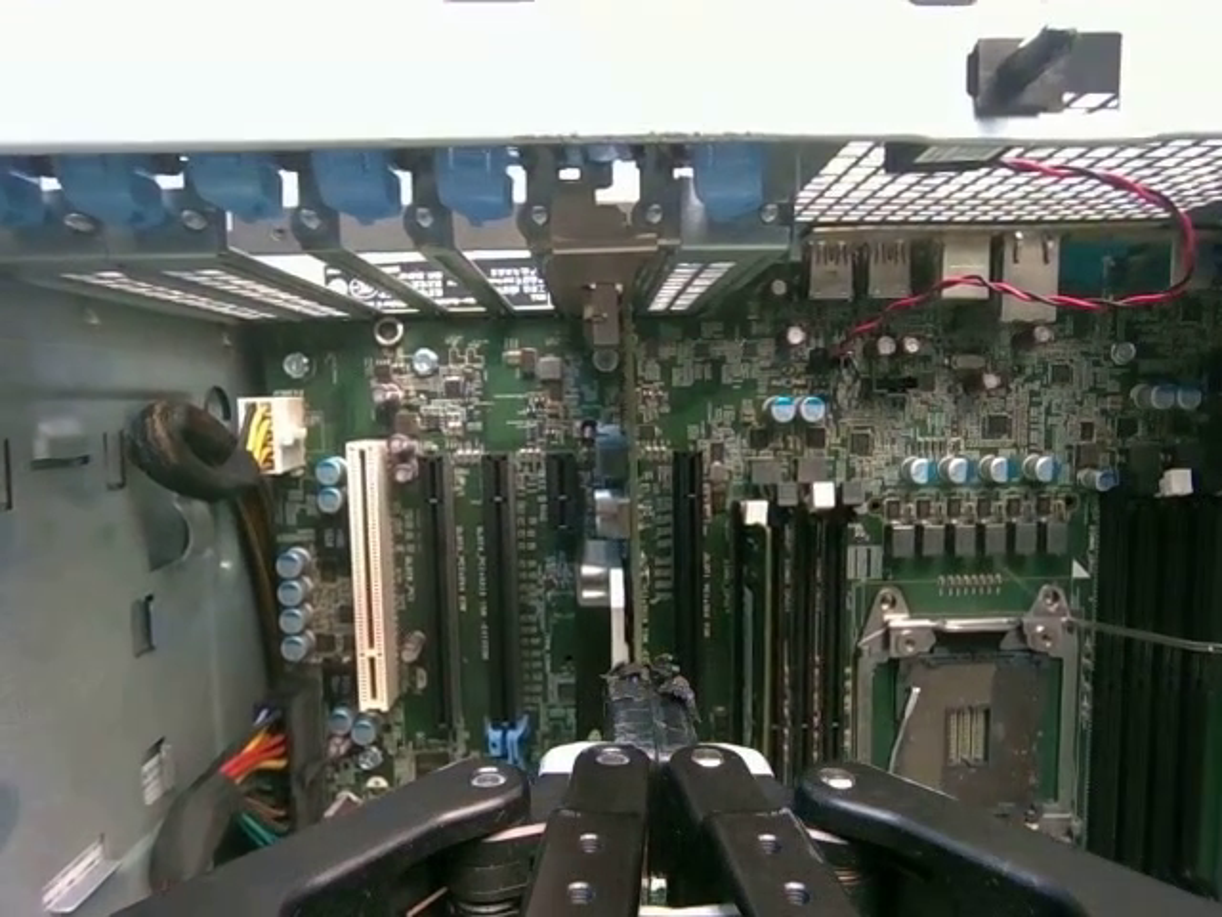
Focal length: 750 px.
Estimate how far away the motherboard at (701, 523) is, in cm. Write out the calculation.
Actual size ≈ 27.9 cm
Edge pixels: (277, 498), (1112, 549)
Size in the image = √((1112 - 277)² + (549 - 498)²) = 837 px
Distance from the camera = focal length × actual size / size in the image = 750 × 27.9 / 837 = 25.0 cm
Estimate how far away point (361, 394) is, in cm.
24.4
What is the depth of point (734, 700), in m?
0.25
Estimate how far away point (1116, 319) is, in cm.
24.6
